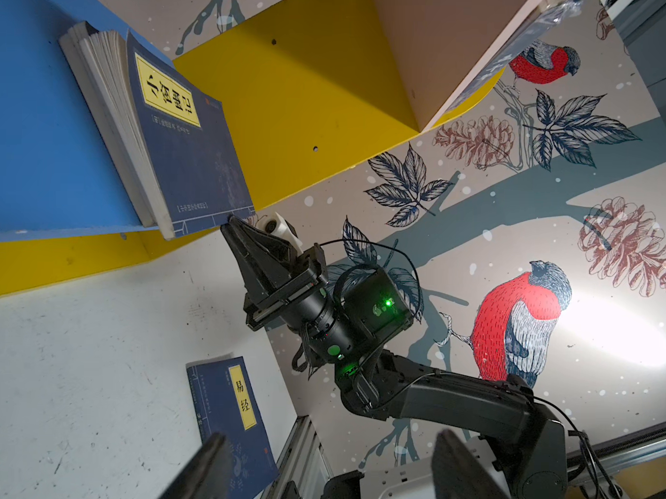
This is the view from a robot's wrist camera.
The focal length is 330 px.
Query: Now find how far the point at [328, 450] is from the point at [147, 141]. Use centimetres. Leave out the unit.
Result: 79.3
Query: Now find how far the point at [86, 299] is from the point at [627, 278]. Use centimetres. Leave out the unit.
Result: 94.4
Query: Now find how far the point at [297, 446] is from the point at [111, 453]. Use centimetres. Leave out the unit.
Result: 45.1
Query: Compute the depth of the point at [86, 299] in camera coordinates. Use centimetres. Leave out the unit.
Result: 33.7
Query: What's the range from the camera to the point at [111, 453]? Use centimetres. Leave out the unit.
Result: 29.9
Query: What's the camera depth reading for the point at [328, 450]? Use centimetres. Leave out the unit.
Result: 80.0
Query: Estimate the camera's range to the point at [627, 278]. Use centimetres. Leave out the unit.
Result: 69.2
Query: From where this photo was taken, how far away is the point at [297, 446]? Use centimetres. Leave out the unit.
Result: 67.7
